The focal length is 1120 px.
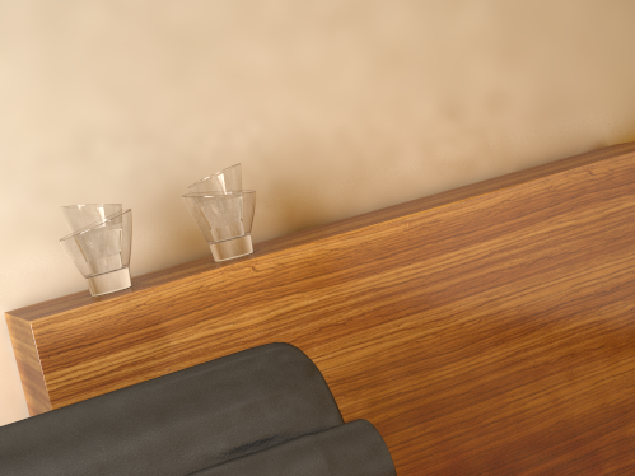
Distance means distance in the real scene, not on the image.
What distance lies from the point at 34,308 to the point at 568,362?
3.81 feet

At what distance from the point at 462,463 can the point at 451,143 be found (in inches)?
34.8

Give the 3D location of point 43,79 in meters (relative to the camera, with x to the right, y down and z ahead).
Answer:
(-0.62, -0.36, 2.54)

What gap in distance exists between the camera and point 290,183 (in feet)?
9.03

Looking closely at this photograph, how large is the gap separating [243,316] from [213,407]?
63cm

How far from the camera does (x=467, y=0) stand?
2.95m

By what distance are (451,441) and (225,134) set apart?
891 millimetres

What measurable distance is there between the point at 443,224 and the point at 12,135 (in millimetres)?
976

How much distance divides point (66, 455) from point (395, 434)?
96 centimetres

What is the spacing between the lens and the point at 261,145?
8.94ft

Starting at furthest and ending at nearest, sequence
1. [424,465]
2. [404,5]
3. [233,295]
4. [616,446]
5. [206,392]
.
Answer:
[404,5] > [616,446] > [424,465] > [233,295] > [206,392]

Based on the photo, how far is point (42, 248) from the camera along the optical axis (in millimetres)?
2531

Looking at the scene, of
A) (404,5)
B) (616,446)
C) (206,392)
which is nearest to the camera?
(206,392)

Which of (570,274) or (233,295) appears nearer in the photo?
(233,295)

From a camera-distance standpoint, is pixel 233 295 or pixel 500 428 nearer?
pixel 233 295

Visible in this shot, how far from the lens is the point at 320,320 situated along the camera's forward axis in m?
2.30

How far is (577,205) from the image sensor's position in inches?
99.8

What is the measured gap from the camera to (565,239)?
2521 millimetres

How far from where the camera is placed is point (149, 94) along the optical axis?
8.61 feet

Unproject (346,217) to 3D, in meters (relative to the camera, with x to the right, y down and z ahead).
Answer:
(0.07, -0.05, 2.81)

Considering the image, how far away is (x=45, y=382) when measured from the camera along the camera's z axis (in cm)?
210

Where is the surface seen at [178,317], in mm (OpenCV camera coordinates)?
(-267, 152, 2190)

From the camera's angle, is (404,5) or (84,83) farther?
(404,5)
